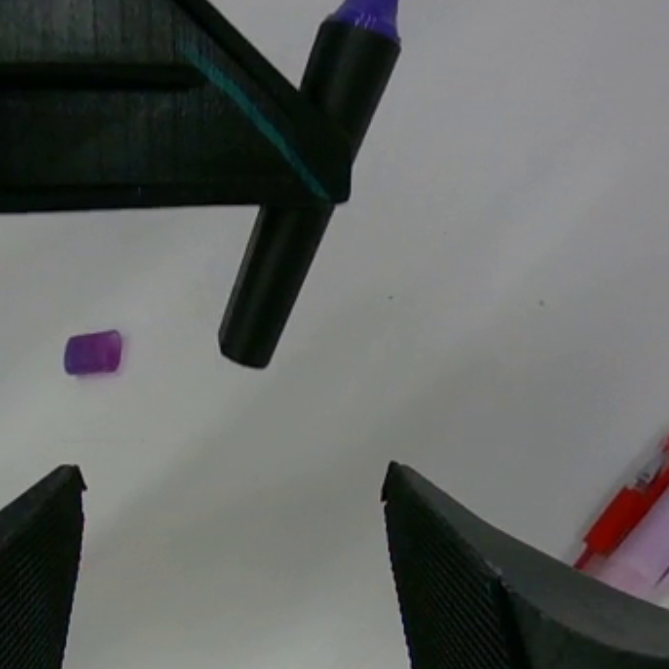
**Question:** If someone wrongly assumed the small purple cap at (96, 352) and the purple pen cap at (369, 8) were equally far from the camera, would they overestimate or underestimate how big the small purple cap at (96, 352) is compared with the purple pen cap at (369, 8)?
**Answer:** Underestimate.

**Question:** In a per-half count of items, which half's total, left or right, does the small purple cap at (96, 352) not add to?
**Answer:** Right.

**Question:** If a spotlight sweeping sideways lit the small purple cap at (96, 352) first and then the purple pen cap at (369, 8), which way was it moving, right or left?
**Answer:** Right.

